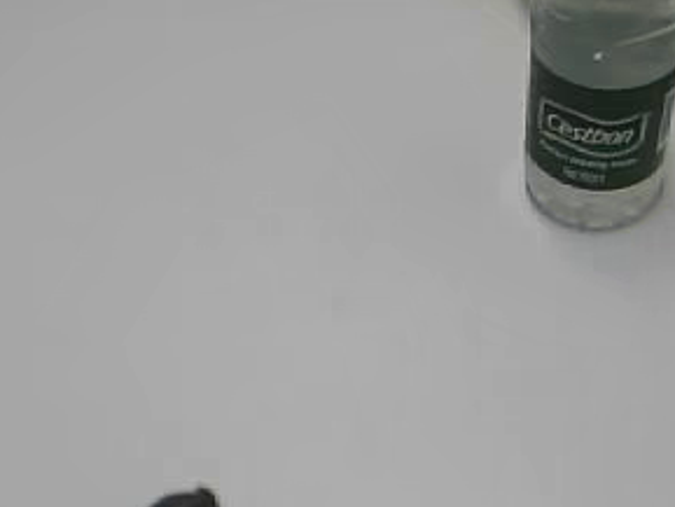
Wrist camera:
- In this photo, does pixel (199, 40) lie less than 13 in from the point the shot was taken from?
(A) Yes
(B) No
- B
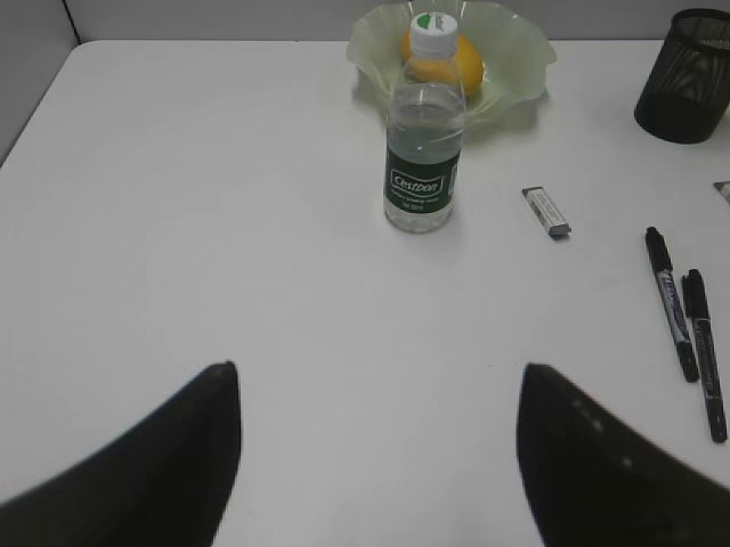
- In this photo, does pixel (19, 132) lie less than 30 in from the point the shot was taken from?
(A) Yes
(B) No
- A
